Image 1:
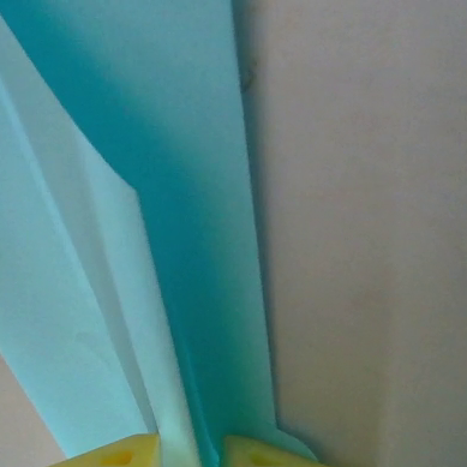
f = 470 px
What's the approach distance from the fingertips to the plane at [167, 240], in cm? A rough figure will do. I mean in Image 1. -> 1 centimetre along the approach axis.
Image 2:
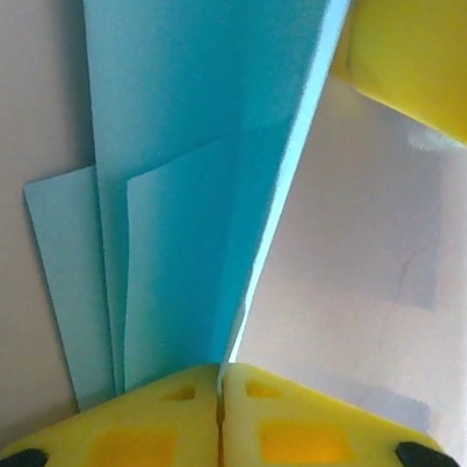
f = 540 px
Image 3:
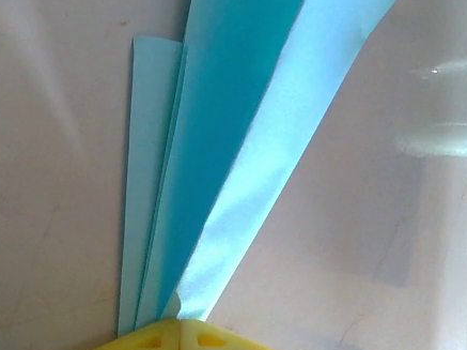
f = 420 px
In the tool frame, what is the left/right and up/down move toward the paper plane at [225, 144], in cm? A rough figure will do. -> Shift 1 centimetre to the right and 4 centimetres up.
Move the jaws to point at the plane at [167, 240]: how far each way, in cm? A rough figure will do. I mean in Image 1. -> Translate 1 centimetre to the left and 4 centimetres up.
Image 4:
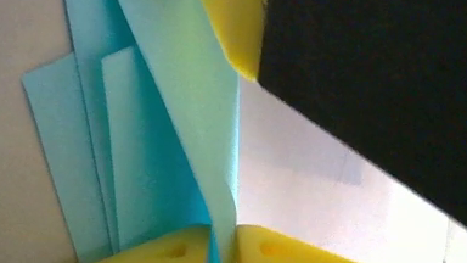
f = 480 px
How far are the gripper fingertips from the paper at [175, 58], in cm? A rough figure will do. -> It's 4 centimetres.
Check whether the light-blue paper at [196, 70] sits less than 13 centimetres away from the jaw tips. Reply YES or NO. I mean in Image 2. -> YES
